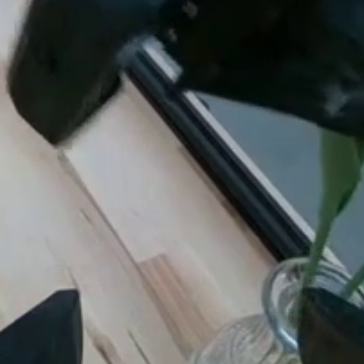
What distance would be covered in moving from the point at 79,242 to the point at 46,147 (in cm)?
9.3

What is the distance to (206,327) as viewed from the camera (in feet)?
1.220

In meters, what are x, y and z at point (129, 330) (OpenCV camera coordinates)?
(-0.034, 0.093, 0.358)

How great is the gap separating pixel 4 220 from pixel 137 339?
0.407 feet

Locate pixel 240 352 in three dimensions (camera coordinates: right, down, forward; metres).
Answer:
(0.027, 0.081, 0.274)

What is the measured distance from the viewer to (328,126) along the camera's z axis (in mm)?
162

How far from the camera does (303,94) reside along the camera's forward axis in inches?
6.17

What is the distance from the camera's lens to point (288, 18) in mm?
138

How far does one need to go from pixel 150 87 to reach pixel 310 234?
187mm

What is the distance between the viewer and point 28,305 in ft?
1.158

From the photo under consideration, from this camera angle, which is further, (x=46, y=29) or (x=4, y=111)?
(x=4, y=111)

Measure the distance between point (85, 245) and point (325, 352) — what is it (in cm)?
31.4

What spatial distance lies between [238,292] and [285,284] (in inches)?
6.14

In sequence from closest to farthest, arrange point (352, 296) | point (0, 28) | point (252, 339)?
1. point (352, 296)
2. point (252, 339)
3. point (0, 28)

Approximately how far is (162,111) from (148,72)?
0.042 meters

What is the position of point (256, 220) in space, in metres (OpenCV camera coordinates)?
(0.054, 0.029, 0.433)

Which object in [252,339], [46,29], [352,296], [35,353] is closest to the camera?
[35,353]

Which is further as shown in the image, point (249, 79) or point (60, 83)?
point (249, 79)

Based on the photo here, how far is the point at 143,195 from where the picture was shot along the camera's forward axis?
17.18 inches

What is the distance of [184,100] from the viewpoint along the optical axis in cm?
49.9

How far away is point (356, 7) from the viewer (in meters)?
0.146

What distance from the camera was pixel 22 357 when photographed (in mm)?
73
